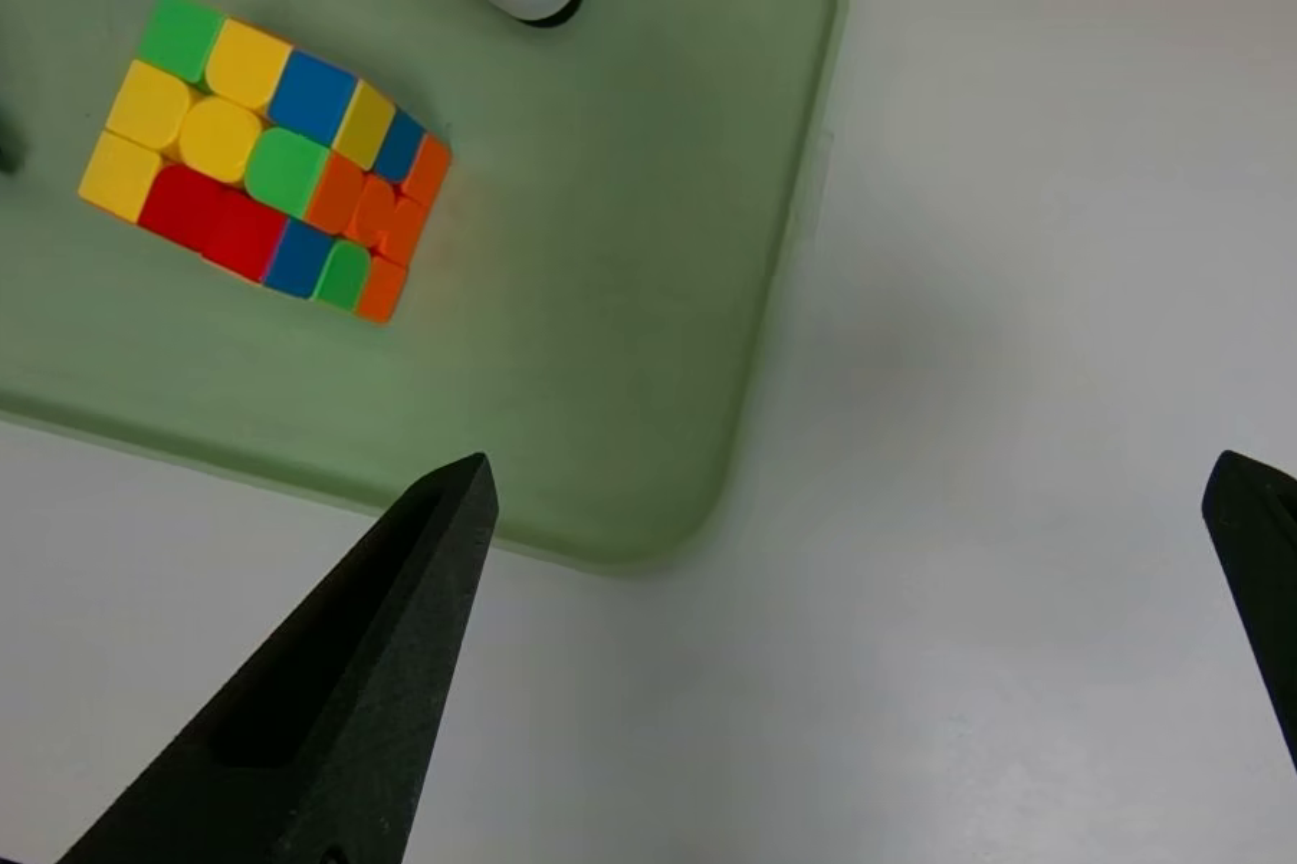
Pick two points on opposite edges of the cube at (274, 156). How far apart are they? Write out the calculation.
True size ≈ 5.5 cm
Opposite edges: (224, 268), (320, 57)
Size in pixels = sqrt((320 - 224)^2 + (268 - 57)^2) = 232 px
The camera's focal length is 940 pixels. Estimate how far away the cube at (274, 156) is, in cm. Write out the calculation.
Depth = focal length * true size / size in pixels = 940 * 5.5 / 232 = 22.3 cm
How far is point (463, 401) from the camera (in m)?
0.276
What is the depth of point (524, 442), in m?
0.275
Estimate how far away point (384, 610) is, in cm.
9.1
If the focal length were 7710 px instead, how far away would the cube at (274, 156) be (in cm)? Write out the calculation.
Depth = focal length * true size / size in pixels = 7710 * 5.5 / 232 = 182.8 cm
